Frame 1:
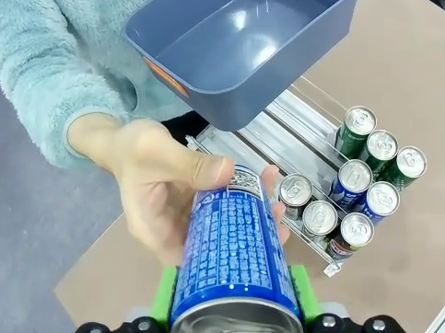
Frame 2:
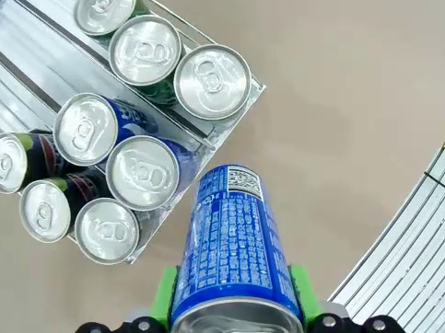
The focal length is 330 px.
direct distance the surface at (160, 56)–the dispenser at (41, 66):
231 millimeters
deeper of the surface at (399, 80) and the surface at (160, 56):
the surface at (399, 80)
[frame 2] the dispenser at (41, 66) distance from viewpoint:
354 millimeters
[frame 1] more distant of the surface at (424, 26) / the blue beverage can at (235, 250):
the surface at (424, 26)
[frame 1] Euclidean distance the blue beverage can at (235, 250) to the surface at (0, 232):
2108 millimeters
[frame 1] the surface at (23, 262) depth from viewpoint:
1594 millimeters
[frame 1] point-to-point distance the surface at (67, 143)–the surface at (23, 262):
1714 millimeters
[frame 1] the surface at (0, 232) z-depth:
1684 millimeters
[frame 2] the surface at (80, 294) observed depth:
379 millimeters
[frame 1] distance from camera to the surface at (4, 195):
1768 millimeters
